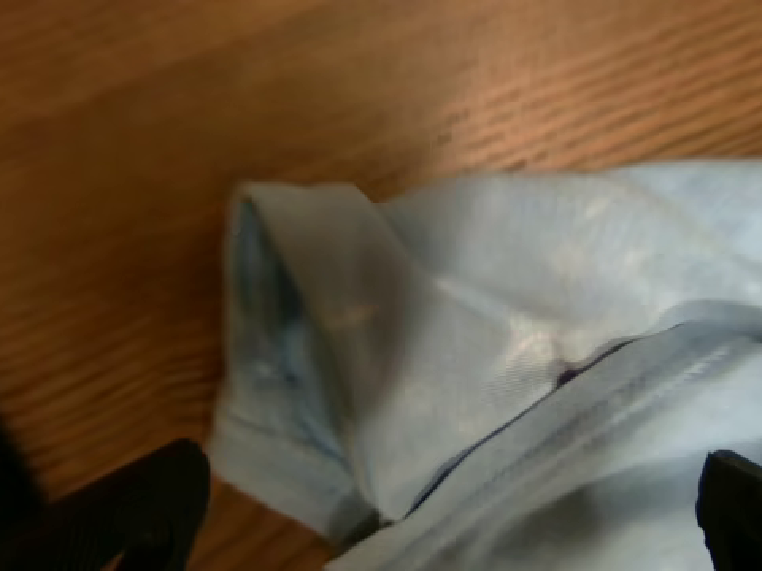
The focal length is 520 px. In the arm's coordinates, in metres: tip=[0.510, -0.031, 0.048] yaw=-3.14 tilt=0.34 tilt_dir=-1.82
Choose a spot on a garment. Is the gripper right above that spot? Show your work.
Garment: at (440, 308)
Spot straight below the gripper: (443, 409)
Error right in the image ≈ -0.001 m
Error up in the image ≈ 0.025 m
Image right, in the arm's axes = (cos(yaw), sin(yaw)) = (cos(-3.14), sin(-3.14)) = (-1.000, -0.002)
Image up, in the arm's axes = (-sin(yaw), cos(yaw)) = (0.002, -1.000)
Move = error right * image right + error up * image up = -0.001 * (-1.000, -0.002) + 0.025 * (0.002, -1.000) = (0.001, -0.025) m
New position = tip + move = (0.510, -0.031) + (0.001, -0.025) = (0.511, -0.056) m
Distance to move = sqrt(0.001^2 + (-0.025)^2) = 0.025 m
Lined up (within 0.02 m)? 0.025 >= 0.02, so no
